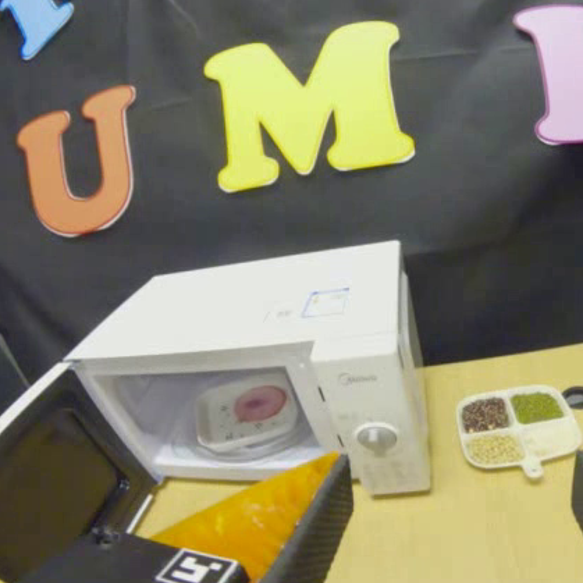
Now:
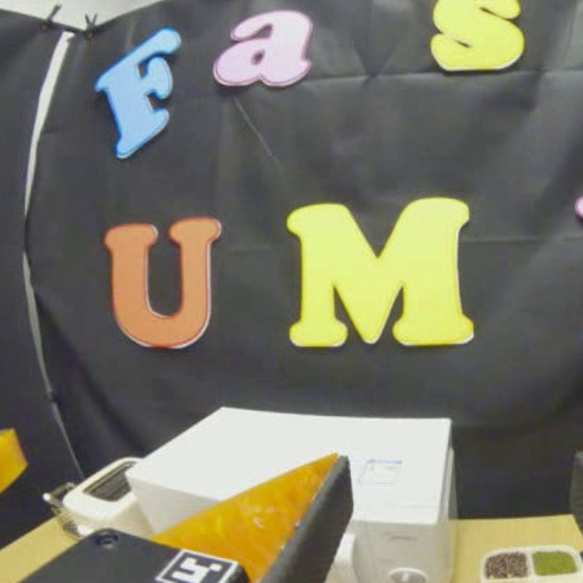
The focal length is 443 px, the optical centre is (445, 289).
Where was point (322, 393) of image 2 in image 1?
[258, 236]
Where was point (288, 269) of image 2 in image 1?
[210, 115]
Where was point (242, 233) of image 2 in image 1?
[158, 91]
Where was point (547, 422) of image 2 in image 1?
[504, 239]
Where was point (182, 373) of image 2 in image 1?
[112, 254]
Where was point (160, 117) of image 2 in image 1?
[65, 11]
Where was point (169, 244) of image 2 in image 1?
[82, 122]
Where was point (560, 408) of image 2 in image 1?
[516, 232]
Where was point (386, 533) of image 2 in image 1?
[341, 375]
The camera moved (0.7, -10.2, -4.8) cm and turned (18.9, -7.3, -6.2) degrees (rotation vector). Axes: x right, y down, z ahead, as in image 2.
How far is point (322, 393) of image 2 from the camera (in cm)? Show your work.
In image 1: (258, 236)
Lens distortion: too large to triangulate
Depth ≈ 85.1 cm
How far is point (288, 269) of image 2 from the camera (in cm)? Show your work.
In image 1: (210, 115)
Lens distortion: too large to triangulate
Depth ≈ 84.0 cm
